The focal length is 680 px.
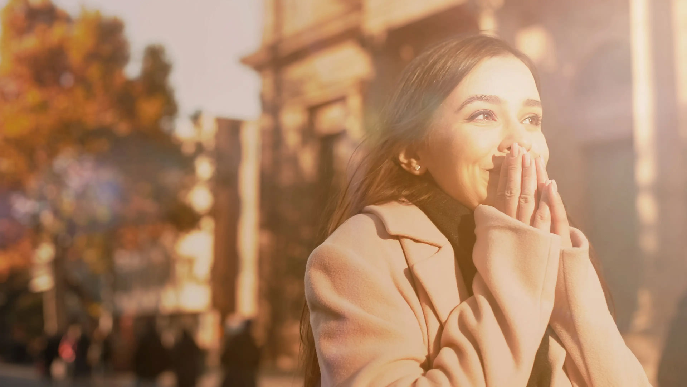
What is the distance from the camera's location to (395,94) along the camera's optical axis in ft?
4.76

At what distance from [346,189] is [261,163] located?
7.42 m

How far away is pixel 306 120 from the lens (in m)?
8.23

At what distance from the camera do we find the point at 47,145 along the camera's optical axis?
10891 millimetres

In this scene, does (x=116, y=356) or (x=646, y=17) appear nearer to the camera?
(x=646, y=17)

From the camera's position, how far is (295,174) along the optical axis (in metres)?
8.50

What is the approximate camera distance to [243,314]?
9.45m

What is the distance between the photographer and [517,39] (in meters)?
3.18

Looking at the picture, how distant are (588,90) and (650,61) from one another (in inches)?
24.4

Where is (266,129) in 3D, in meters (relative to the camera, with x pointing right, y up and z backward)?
(-0.96, 0.80, -8.52)

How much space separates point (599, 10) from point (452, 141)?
3049mm

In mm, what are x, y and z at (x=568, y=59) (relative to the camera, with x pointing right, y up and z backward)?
(1261, 751, -3803)

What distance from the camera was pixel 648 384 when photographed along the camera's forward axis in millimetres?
1191

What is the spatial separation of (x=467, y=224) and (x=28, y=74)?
38.9 ft

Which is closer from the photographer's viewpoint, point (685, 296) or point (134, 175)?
point (685, 296)

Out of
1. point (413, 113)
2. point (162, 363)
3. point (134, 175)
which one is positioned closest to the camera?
point (413, 113)

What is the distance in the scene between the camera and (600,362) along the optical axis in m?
1.15

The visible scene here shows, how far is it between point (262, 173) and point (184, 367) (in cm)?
275

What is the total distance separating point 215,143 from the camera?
33.2 feet

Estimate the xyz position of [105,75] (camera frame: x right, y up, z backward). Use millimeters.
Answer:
(-3998, 1982, -11406)

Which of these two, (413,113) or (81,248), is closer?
(413,113)

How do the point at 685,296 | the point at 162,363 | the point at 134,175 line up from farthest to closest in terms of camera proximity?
the point at 134,175
the point at 162,363
the point at 685,296

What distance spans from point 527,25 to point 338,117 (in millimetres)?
4417
